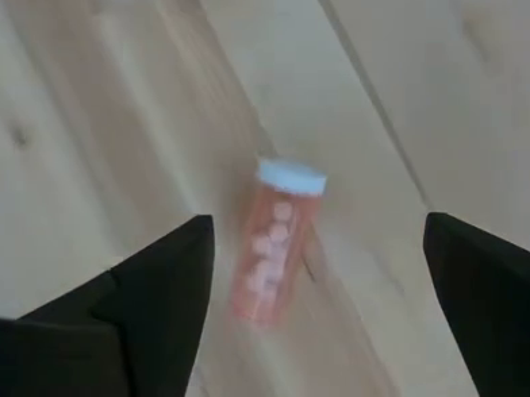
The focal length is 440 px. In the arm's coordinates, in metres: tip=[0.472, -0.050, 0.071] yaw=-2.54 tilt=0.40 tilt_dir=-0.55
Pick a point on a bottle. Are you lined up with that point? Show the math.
Bottle: at (273, 242)
Going straight down, the gripper lands at: (333, 207)
Offset right in the image ≈ -0.024 m
Offset up in the image ≈ -0.015 m
Image right, in the arm's axes = (cos(yaw), sin(yaw)) = (cos(-2.54), sin(-2.54)) = (-0.824, -0.566)
Image up, in the arm's axes = (-sin(yaw), cos(yaw)) = (0.566, -0.824)
Move = offset right · image right + offset up · image up = -0.024 · (-0.824, -0.566) + (-0.015) · (0.566, -0.824) = (0.011, 0.026) m
New position = tip + move = (0.472, -0.050) + (0.011, 0.026) = (0.483, -0.024) m
Length of the move = √(0.011² + 0.026²) = 0.028 m
Lined up (within 0.02 m)? 0.028 ≥ 0.02, so no
